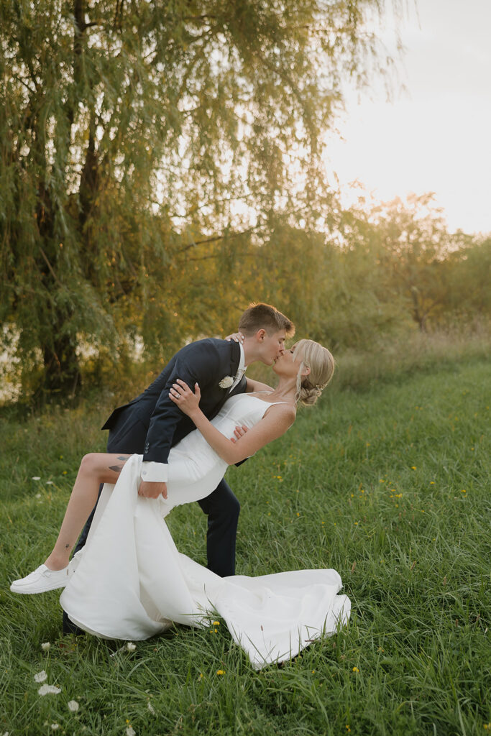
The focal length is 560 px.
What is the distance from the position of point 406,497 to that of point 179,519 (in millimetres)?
1895

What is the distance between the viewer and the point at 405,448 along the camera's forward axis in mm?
5820

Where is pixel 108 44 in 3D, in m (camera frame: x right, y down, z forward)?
(-1.64, -3.88, 6.67)

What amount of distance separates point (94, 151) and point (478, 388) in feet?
21.1

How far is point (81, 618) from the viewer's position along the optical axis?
279 cm

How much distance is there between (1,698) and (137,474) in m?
1.14

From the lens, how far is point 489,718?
220 centimetres

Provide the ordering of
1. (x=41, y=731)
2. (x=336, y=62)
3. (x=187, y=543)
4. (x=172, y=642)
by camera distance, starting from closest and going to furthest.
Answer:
(x=41, y=731), (x=172, y=642), (x=187, y=543), (x=336, y=62)

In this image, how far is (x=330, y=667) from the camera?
2529 mm

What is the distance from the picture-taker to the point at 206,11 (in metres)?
7.68

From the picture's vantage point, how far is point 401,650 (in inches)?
103

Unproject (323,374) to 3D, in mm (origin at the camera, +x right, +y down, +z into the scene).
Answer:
(490, 38, 3482)

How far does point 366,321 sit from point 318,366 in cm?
1148

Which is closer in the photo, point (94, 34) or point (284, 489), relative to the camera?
point (284, 489)

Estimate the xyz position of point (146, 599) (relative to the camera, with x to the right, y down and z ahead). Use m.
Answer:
(-0.53, 1.23, 2.97)

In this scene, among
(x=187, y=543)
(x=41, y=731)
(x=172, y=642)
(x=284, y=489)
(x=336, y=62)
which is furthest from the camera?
(x=336, y=62)

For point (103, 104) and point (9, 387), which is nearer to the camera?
point (103, 104)

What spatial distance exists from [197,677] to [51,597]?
4.49 feet

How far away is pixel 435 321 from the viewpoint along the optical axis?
1240 inches

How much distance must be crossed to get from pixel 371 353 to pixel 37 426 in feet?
23.1

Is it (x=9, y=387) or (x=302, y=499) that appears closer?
(x=302, y=499)

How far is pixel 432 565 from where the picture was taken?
3344 mm

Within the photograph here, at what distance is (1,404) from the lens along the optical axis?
29.4 feet
